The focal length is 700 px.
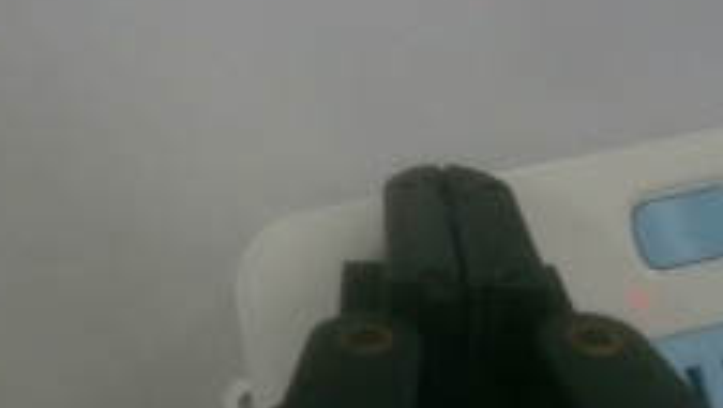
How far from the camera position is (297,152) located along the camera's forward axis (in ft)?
0.48

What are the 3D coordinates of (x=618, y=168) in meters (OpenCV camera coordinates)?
(0.043, -0.006, 0.115)

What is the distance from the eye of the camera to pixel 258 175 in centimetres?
14.5

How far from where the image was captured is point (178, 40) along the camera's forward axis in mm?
150

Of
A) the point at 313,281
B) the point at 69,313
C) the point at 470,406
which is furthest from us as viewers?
the point at 69,313

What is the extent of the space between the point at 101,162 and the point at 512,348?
10.0cm

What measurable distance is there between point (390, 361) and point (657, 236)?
0.06 meters

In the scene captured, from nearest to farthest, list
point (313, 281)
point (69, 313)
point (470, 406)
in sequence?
1. point (470, 406)
2. point (313, 281)
3. point (69, 313)

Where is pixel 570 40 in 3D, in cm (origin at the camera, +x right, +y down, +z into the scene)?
(4.6, -3.6, 15.0)

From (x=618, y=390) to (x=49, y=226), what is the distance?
118mm

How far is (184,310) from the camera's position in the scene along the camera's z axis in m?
0.14

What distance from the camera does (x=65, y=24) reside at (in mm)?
150

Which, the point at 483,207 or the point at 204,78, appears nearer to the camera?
the point at 483,207

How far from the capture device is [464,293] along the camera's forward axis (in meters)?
0.08

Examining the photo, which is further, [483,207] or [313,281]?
[313,281]

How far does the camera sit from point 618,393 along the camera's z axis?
6.4 cm

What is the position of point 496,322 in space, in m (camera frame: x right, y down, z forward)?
(0.015, 0.013, 0.078)

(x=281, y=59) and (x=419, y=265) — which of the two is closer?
(x=419, y=265)

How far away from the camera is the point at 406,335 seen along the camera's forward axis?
0.07m

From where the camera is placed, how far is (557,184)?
11.5 cm

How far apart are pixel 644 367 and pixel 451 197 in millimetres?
35

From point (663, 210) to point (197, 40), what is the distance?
0.326 ft

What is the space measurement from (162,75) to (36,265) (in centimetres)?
4.6
